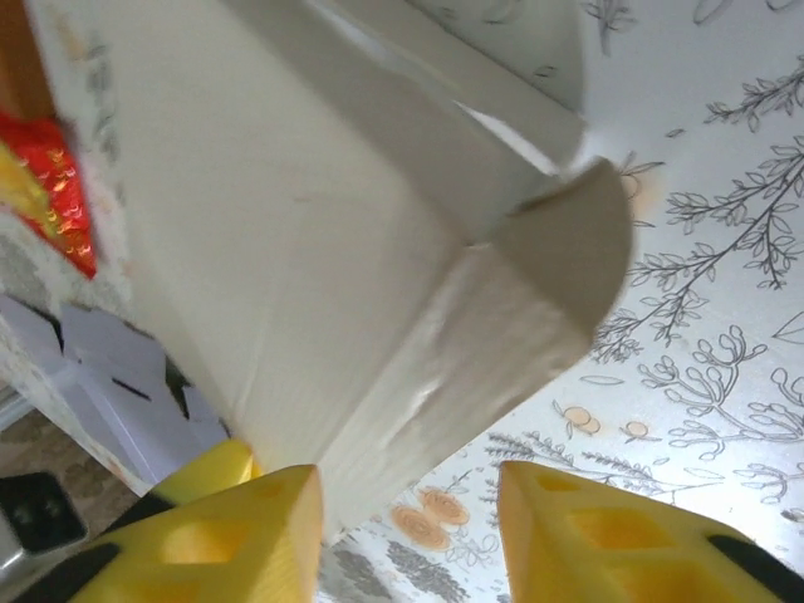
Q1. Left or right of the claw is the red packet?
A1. For the red packet, it's left.

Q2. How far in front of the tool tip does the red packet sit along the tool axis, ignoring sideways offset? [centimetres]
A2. It's 20.4 cm.

